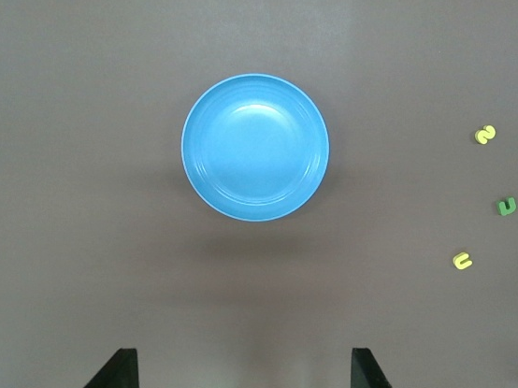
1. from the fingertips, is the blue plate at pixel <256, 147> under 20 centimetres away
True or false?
false
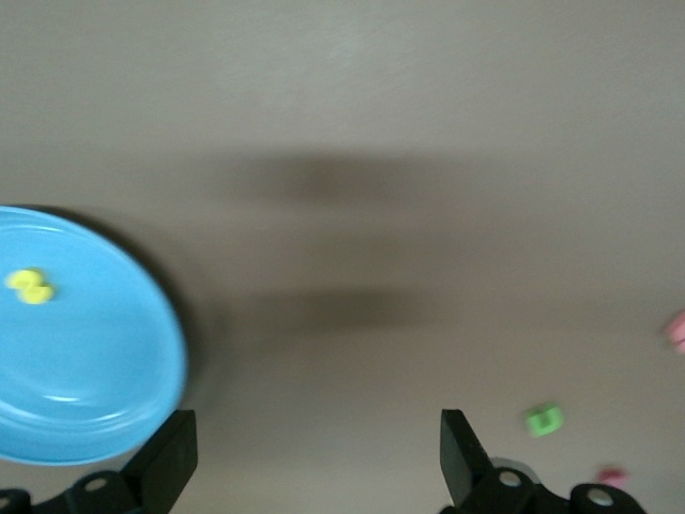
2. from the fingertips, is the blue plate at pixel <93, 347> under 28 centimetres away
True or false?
true
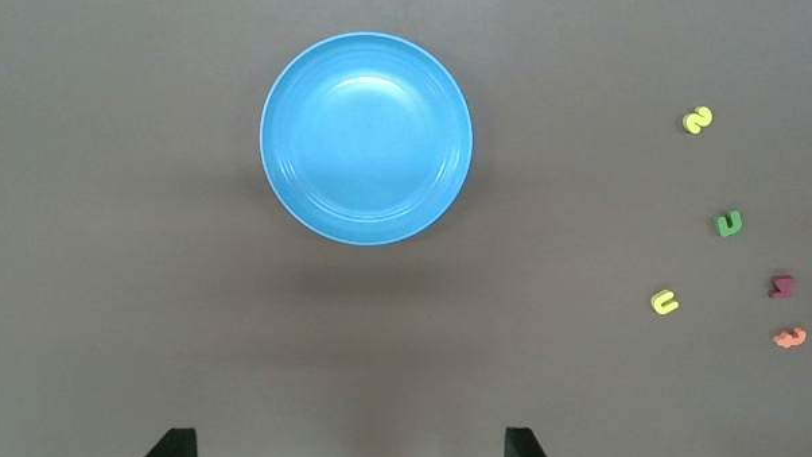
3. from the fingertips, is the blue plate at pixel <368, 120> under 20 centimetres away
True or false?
false
